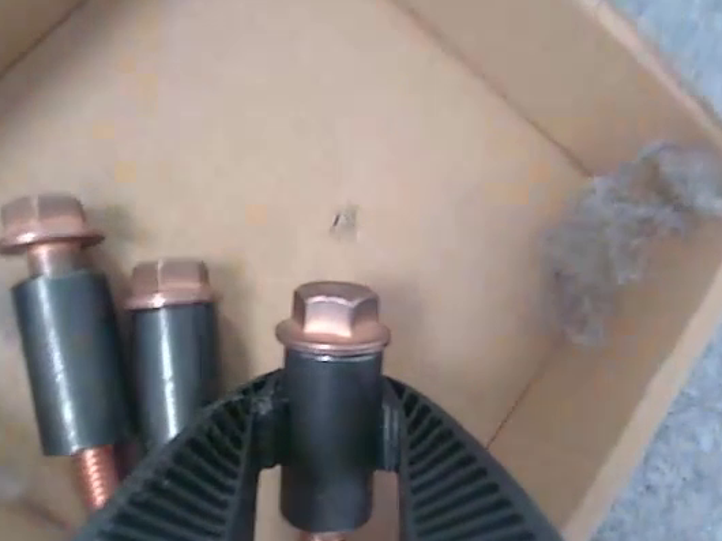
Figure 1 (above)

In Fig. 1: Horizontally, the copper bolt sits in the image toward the left.
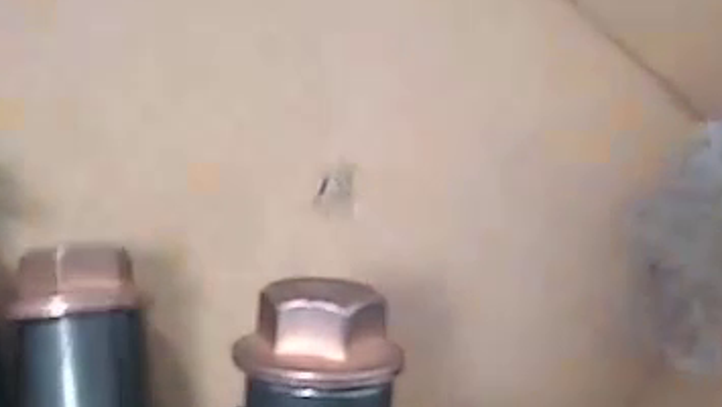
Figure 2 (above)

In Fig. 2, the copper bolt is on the left.
